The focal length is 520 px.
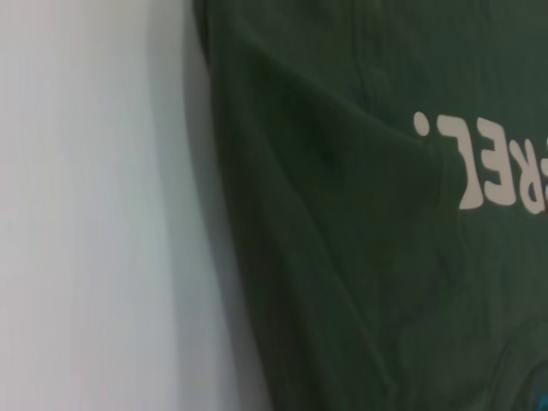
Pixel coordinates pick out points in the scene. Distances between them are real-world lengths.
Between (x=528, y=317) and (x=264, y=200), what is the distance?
208mm

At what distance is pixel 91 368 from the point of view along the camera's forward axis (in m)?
0.15

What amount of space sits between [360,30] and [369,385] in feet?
0.54

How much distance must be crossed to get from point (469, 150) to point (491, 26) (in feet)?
0.34

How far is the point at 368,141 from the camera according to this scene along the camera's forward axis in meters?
0.22

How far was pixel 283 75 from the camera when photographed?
0.20 meters

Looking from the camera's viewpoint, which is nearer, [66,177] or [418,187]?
[66,177]

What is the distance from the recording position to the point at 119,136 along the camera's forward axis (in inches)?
6.77

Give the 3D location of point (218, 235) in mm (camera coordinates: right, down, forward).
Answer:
(-18, 10, 189)

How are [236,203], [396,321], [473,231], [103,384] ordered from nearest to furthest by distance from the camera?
[103,384]
[236,203]
[396,321]
[473,231]

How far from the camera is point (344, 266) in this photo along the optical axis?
0.21 m

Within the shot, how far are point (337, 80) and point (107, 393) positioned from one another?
0.522ft

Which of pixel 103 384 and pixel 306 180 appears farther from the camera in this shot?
pixel 306 180

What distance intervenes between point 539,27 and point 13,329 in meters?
0.41

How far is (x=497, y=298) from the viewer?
290 millimetres

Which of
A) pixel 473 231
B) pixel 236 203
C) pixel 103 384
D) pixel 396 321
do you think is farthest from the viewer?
pixel 473 231

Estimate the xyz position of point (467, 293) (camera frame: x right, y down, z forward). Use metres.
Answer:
(0.103, 0.044, 0.272)

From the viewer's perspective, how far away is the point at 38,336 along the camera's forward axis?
0.478 feet

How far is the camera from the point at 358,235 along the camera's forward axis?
0.22 meters

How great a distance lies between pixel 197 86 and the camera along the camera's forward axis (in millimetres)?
196

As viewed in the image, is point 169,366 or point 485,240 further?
point 485,240

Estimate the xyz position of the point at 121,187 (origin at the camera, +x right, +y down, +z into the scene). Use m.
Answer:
(-0.048, -0.007, 0.169)

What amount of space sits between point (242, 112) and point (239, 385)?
0.10m
